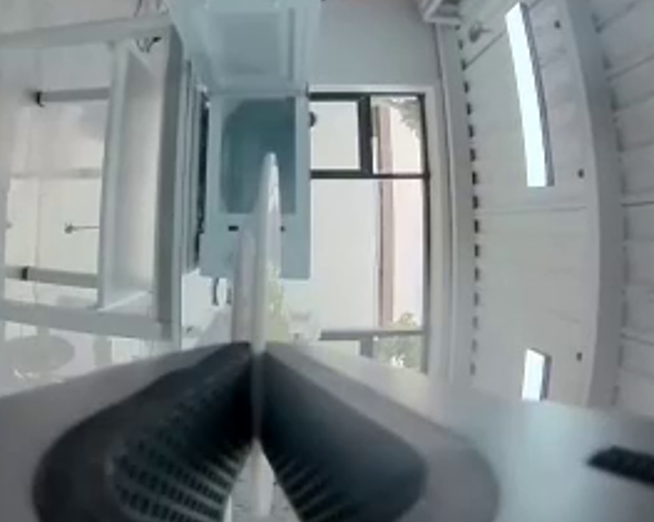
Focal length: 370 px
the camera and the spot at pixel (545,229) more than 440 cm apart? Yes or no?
no
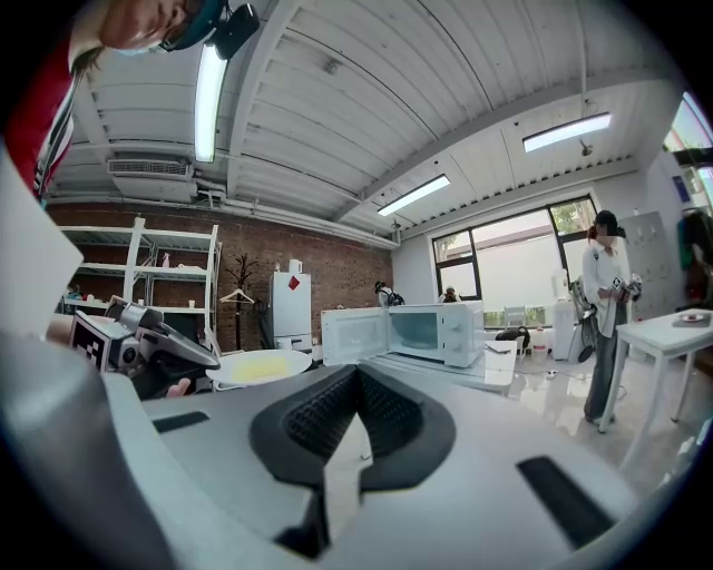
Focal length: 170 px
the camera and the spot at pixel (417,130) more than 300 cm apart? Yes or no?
no
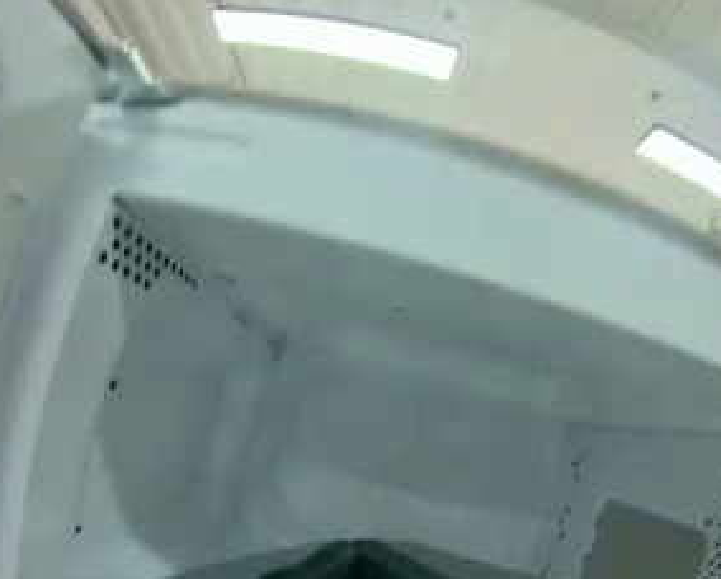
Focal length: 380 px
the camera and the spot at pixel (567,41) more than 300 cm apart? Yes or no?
no
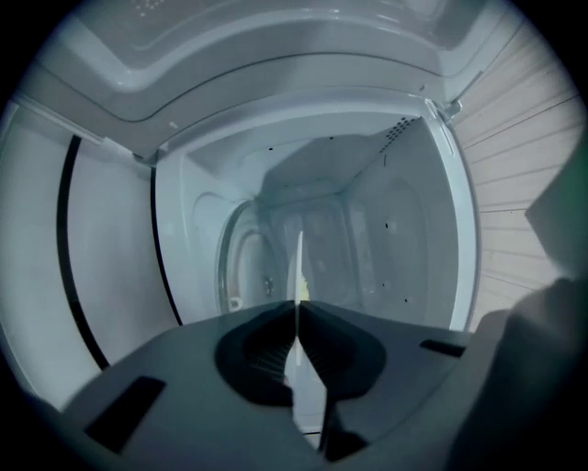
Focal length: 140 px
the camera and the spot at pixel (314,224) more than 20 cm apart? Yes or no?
yes
